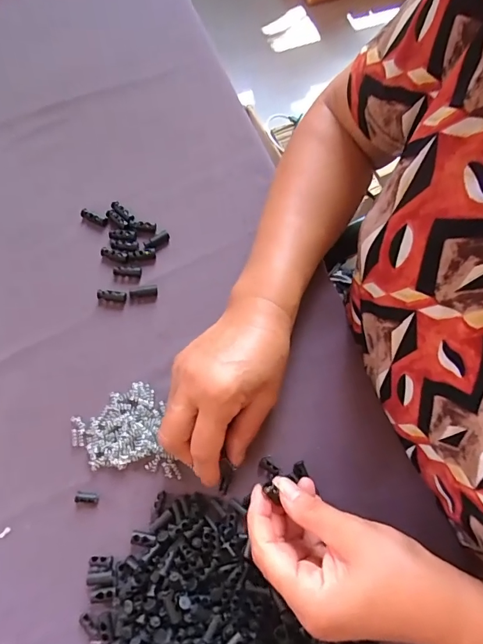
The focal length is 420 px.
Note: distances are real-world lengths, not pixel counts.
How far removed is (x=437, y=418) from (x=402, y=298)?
85mm

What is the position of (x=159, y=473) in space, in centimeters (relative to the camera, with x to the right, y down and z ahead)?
(-6.4, 11.8, 32.4)

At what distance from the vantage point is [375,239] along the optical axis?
0.276 m

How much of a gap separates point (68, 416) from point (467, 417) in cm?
28.8

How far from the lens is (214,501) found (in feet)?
1.040

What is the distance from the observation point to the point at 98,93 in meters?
0.453

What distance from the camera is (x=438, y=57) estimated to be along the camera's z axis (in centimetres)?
25.6

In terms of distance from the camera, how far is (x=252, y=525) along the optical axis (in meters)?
0.270

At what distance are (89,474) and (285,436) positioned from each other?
15.7cm

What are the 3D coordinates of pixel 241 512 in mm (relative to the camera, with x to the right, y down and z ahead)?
(0, 145, 315)

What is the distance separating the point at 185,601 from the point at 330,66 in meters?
1.662

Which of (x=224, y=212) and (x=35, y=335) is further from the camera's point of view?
(x=224, y=212)

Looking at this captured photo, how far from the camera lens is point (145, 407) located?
33.8 centimetres

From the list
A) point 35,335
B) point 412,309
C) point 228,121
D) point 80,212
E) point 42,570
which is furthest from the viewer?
point 228,121

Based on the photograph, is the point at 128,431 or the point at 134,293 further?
the point at 134,293

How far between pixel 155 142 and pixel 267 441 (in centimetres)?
31.5

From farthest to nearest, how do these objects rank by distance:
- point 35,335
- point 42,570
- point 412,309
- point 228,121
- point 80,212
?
point 228,121, point 80,212, point 35,335, point 42,570, point 412,309

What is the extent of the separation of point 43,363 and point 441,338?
0.308 m

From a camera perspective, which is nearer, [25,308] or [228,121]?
[25,308]

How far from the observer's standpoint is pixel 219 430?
28.1 cm

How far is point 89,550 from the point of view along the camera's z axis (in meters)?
0.305

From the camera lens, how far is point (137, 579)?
29.0cm

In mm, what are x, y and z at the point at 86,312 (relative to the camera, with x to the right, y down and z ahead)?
(-138, -8, 371)
